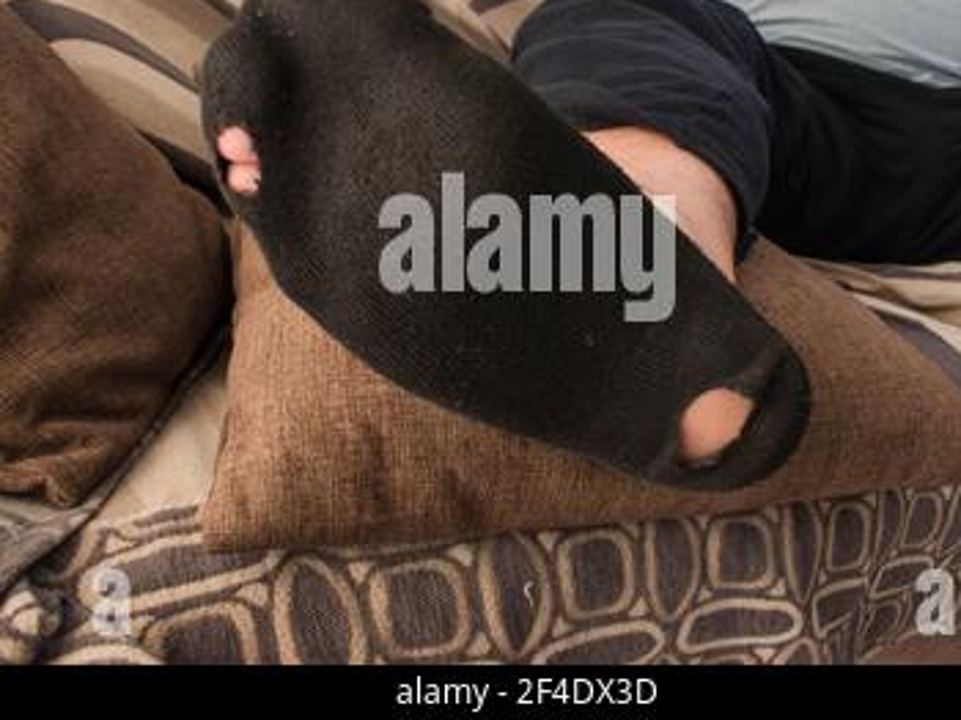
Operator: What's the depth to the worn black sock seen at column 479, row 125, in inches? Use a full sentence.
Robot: From the lens, the worn black sock seen at column 479, row 125 is about 27.3 in away.
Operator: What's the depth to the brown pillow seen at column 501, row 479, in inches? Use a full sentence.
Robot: From the lens, the brown pillow seen at column 501, row 479 is about 31.6 in away.
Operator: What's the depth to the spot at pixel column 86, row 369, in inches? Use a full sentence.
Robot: From the lens, the spot at pixel column 86, row 369 is about 33.3 in away.
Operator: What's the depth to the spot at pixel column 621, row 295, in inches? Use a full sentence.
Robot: From the lens, the spot at pixel column 621, row 295 is about 28.2 in away.
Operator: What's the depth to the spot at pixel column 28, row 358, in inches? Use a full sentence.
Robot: From the lens, the spot at pixel column 28, row 358 is about 32.6 in away.
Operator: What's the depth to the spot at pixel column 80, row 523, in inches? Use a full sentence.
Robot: From the lens, the spot at pixel column 80, row 523 is about 32.1 in away.
